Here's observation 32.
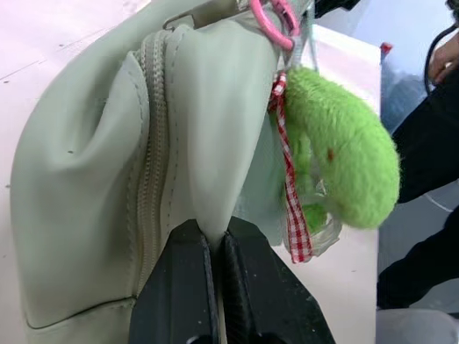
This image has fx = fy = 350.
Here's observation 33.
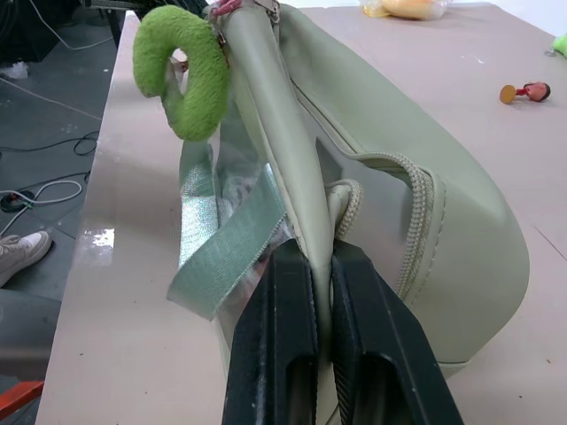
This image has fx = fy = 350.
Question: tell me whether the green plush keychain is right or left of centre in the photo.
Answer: Left

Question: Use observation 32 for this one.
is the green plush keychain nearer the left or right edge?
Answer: Right

